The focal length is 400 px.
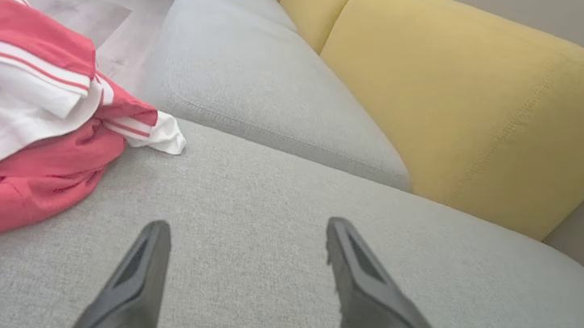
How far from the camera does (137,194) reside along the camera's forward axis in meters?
0.327

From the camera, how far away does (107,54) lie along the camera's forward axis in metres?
1.476

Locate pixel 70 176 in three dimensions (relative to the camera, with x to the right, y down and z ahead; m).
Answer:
(-0.170, 0.009, 0.286)

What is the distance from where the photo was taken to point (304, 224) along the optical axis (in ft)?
1.312

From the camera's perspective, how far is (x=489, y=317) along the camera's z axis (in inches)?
16.35

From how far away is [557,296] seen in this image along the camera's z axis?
53.1cm

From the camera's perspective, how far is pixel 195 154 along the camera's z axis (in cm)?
42.5

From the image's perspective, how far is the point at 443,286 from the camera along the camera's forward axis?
42.4 cm

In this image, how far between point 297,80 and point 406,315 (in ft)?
2.797

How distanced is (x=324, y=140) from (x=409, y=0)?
691mm

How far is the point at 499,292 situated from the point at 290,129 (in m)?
0.400

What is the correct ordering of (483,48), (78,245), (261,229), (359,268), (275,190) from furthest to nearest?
(483,48), (275,190), (261,229), (78,245), (359,268)

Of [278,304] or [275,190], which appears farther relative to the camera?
[275,190]

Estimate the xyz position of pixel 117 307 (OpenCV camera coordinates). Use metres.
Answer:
(-0.035, 0.029, 0.075)

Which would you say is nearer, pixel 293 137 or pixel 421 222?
pixel 421 222

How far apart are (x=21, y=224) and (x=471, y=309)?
0.413 metres

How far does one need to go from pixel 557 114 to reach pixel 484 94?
4.77 inches

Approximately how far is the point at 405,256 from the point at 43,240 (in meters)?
0.350

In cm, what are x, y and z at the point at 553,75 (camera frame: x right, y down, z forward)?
(43.4, -14.9, 70.6)

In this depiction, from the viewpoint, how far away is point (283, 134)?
70.4 centimetres

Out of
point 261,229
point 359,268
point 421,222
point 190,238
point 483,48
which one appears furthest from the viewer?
point 483,48

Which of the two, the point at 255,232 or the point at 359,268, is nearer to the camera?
the point at 359,268

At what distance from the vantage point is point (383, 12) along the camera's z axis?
125.4 cm
